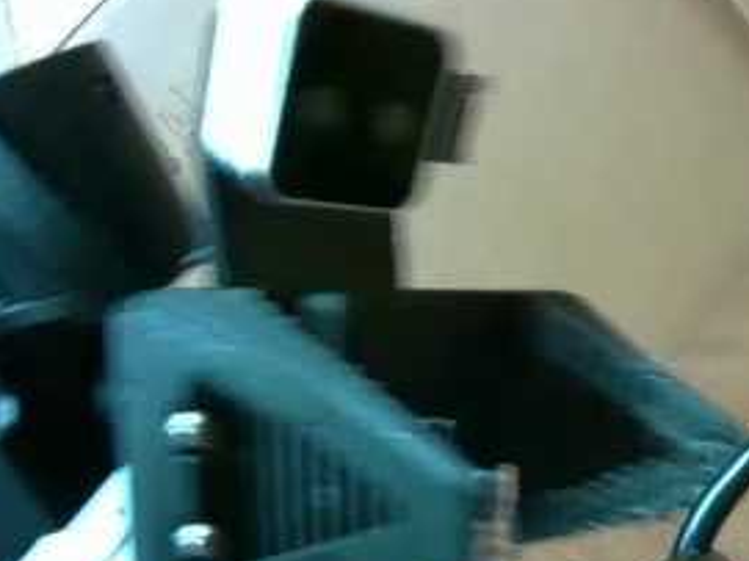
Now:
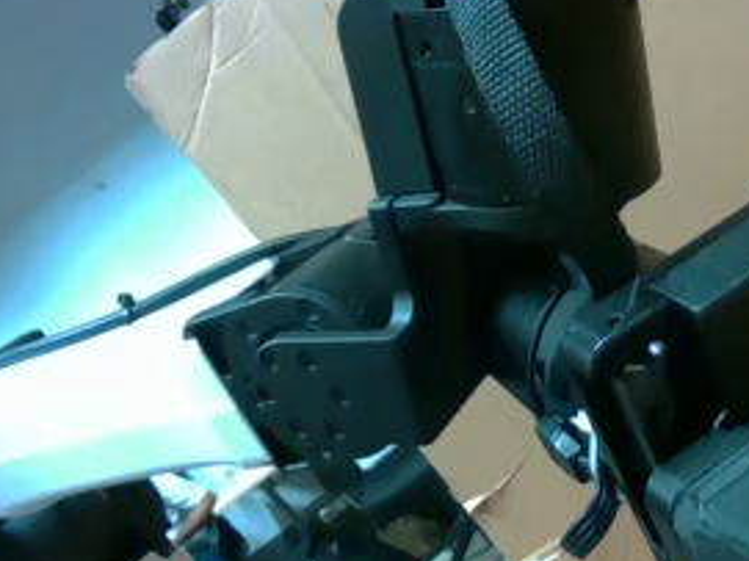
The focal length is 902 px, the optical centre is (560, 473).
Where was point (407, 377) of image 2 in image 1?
moved
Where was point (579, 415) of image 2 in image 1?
moved
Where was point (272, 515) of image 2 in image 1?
out of view
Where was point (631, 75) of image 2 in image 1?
moved
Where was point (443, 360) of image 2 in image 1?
moved
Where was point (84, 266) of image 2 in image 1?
out of view
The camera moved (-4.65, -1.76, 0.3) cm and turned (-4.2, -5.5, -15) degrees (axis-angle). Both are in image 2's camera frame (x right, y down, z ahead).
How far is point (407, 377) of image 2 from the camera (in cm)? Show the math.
Same point in image 1: it moved, so can't triangulate
Estimated depth: about 24.0 cm
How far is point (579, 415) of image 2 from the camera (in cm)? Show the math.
Same point in image 1: it moved, so can't triangulate
Estimated depth: about 20.5 cm
